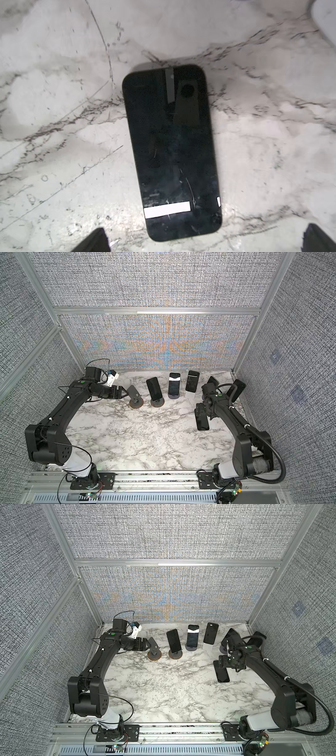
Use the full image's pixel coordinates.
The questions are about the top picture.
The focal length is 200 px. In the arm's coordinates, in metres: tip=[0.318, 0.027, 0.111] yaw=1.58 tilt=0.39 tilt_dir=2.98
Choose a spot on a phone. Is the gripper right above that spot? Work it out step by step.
Phone: at (172, 151)
Spot straight below the gripper: (188, 175)
Error right in the picture ≈ -0.014 m
Error up in the picture ≈ 0.020 m
Picture right, in the arm's axes = (cos(yaw), sin(yaw)) = (cos(1.58), sin(1.58)) = (-0.009, 1.000)
Picture up, in the arm's axes = (-sin(yaw), cos(yaw)) = (-1.000, -0.009)
Move = error right × picture right + error up × picture up = -0.014 × (-0.009, 1.000) + 0.020 × (-1.000, -0.009) = (-0.020, -0.014) m
New position = tip + move = (0.318, 0.027) + (-0.020, -0.014) = (0.298, 0.013) m
Length of the move = √((-0.020)² + (-0.014)²) = 0.024 m
Lined up (within 0.02 m)? 0.024 ≥ 0.02, so no
